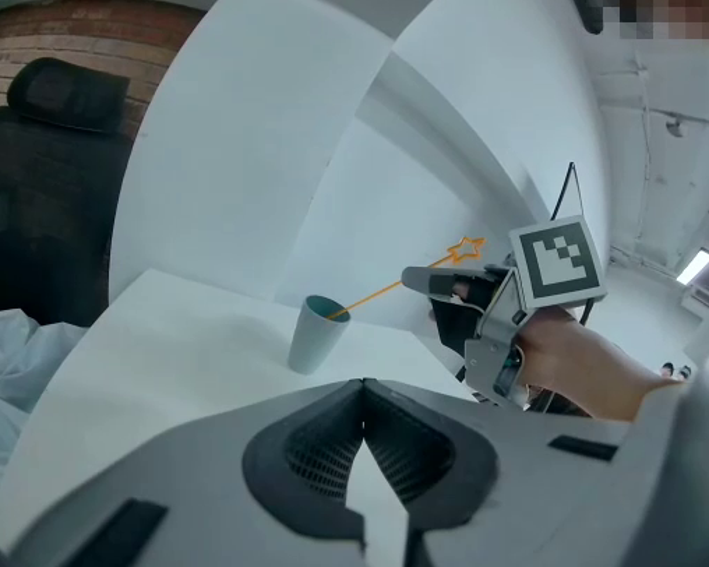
### Camera distance of the cup at (317, 334)?
A: 56.5cm
B: 29.8cm
B

### Camera distance of the spot at (408, 437)?
A: 7.0cm
B: 14.7cm
A

### Camera distance of the spot at (335, 428)?
A: 7.8cm
B: 4.7cm
C: 12.8cm
D: 21.1cm
A

### Camera distance of the spot at (256, 448)?
A: 13.4cm
B: 8.0cm
C: 22.4cm
D: 4.8cm
D

### Camera distance of the spot at (310, 147)?
A: 79.9cm
B: 38.7cm
B

### Camera distance of the spot at (377, 369)?
A: 43.7cm
B: 129.1cm
C: 75.2cm
A

### Give me the direct distance from the cup at (317, 334) to the spot at (377, 369).
A: 12.0cm
B: 20.7cm
B

